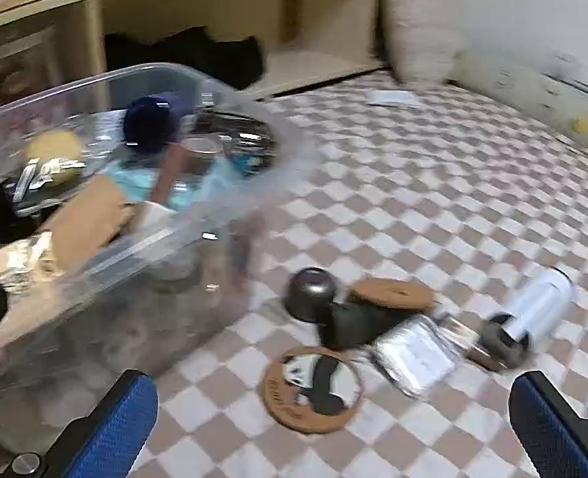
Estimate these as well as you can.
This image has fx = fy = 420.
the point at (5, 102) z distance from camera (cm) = 55
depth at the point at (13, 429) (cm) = 24
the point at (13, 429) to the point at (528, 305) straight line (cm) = 48
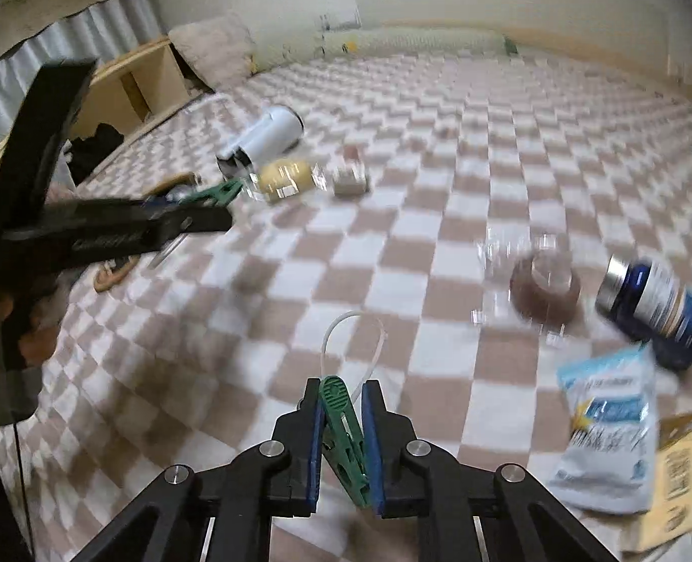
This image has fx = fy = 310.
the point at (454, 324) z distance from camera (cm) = 18
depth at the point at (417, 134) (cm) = 36
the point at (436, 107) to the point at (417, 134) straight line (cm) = 11
